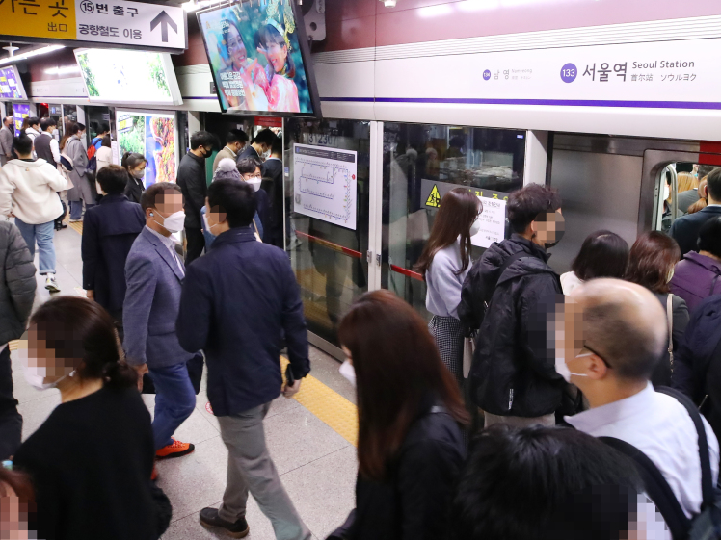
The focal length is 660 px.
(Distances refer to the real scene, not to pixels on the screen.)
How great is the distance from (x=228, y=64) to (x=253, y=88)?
1.44 feet

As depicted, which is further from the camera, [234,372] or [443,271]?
[443,271]

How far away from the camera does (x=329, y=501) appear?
11.9 ft

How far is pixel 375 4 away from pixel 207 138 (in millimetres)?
2455

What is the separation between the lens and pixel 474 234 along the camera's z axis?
154 inches

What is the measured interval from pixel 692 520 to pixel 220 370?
200 centimetres

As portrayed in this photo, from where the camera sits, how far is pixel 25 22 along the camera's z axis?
16.3 ft

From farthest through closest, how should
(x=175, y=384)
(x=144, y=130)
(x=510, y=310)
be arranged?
1. (x=144, y=130)
2. (x=175, y=384)
3. (x=510, y=310)

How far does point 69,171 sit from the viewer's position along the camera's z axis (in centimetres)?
1111

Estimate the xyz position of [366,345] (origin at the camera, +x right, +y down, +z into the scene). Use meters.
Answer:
(0.02, 0.20, 1.77)

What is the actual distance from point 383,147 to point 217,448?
93.3 inches

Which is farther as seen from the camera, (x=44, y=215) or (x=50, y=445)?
(x=44, y=215)

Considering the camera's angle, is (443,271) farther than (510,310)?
Yes

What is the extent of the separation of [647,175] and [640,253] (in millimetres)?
464

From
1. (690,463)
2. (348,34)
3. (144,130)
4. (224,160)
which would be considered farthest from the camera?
(144,130)

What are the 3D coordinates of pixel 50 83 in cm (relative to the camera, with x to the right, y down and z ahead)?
(-608, -368, 1352)

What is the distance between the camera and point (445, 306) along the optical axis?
3.65 metres

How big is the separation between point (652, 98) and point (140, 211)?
3158mm

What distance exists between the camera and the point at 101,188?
4.56 m

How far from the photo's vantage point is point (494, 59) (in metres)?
3.81

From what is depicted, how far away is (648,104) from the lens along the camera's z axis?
297 cm

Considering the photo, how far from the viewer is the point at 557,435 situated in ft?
3.56

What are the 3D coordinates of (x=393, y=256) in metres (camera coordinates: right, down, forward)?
(0.26, -0.10, 5.11)
